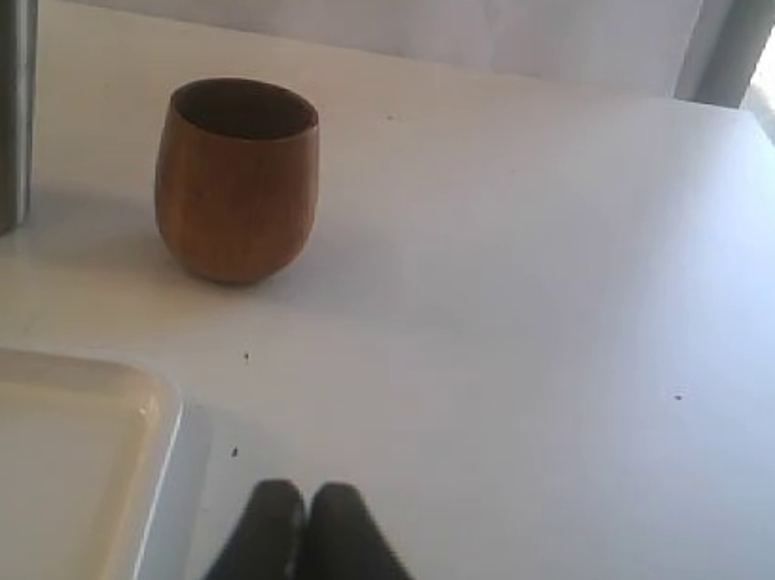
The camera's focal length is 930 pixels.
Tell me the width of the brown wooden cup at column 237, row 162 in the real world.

7.2 centimetres

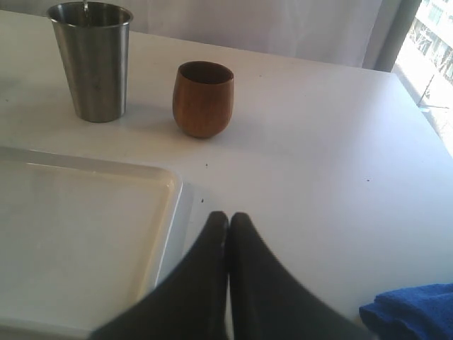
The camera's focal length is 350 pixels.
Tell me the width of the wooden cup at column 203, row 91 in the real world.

7.2 centimetres

